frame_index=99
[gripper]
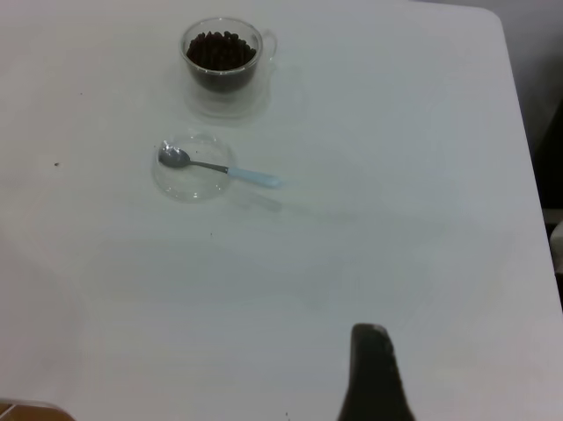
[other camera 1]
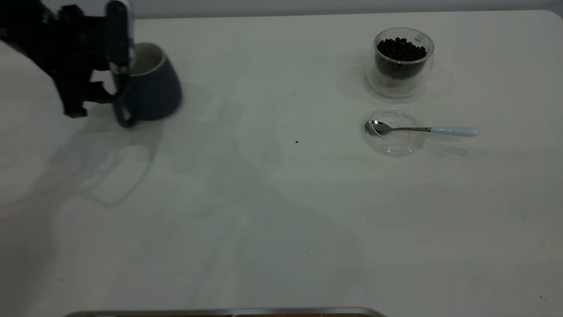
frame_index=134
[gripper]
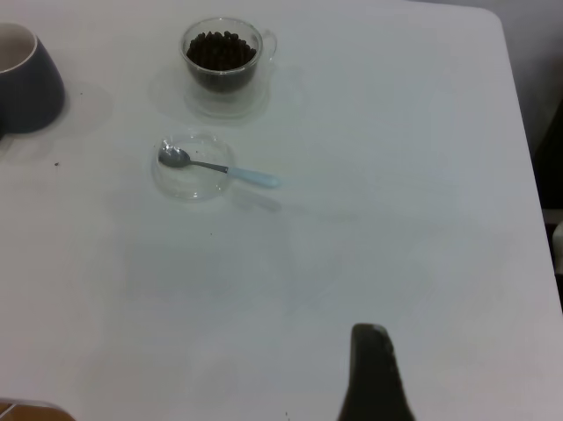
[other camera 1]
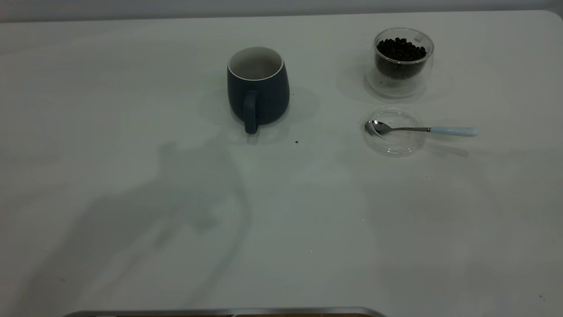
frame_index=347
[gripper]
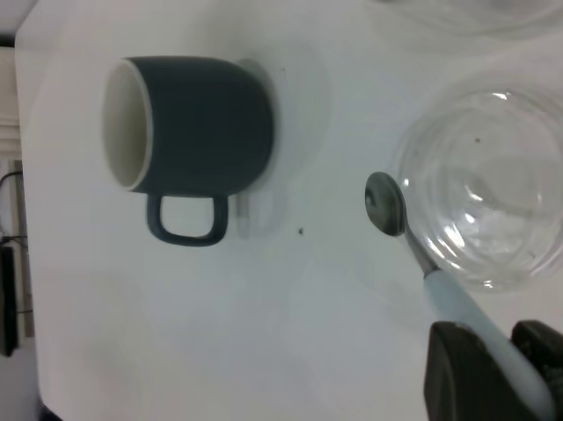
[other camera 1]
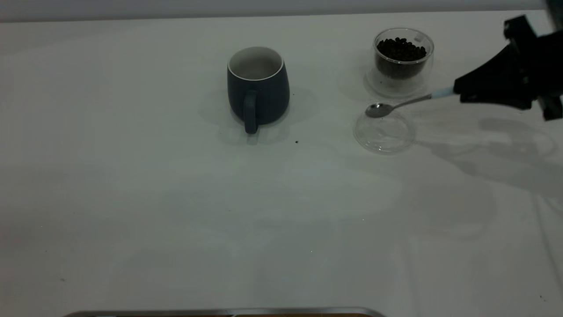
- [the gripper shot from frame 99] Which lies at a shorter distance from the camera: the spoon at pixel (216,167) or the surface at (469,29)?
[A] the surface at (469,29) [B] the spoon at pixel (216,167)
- [B] the spoon at pixel (216,167)
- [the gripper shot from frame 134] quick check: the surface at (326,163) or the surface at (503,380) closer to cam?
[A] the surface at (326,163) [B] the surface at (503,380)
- [B] the surface at (503,380)
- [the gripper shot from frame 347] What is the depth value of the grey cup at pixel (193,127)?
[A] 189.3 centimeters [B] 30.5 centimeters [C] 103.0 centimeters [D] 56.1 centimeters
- [B] 30.5 centimeters
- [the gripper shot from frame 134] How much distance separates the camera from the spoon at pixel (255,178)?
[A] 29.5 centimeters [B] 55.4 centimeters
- [B] 55.4 centimeters
